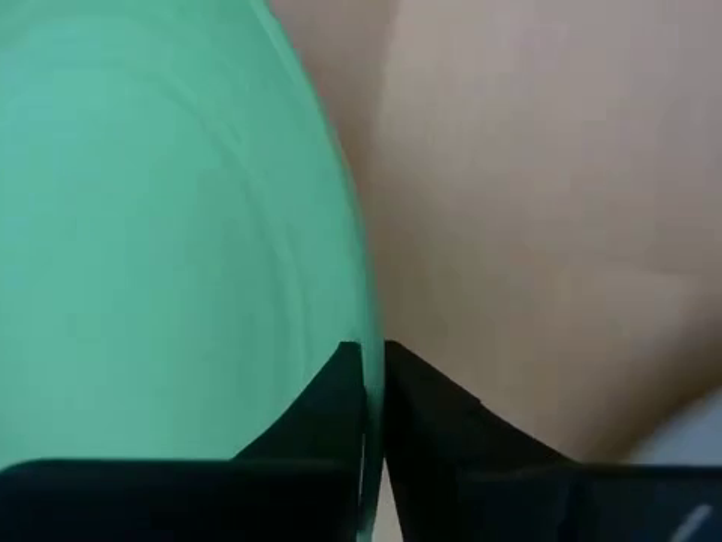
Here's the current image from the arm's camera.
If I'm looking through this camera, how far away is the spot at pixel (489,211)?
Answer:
about 16.8 cm
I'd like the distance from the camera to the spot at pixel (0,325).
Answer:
about 17.6 cm
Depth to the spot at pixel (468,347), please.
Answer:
about 17.5 cm
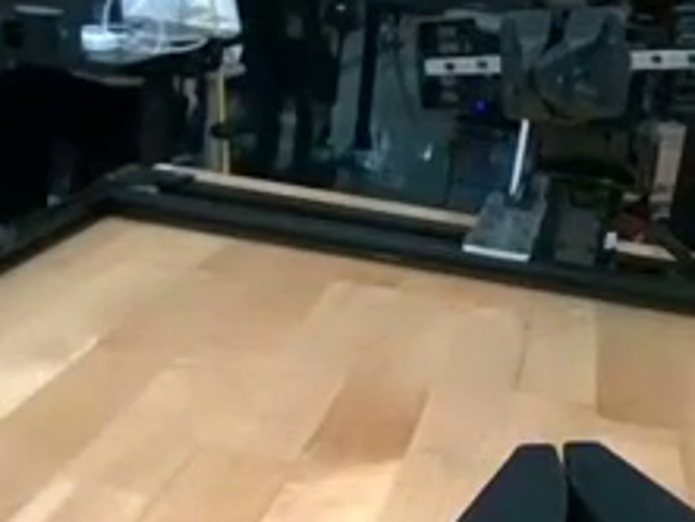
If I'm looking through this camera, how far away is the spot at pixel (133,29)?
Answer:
about 227.7 cm
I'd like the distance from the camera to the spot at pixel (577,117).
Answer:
about 56.9 cm
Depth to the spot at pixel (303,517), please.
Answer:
about 44.7 cm
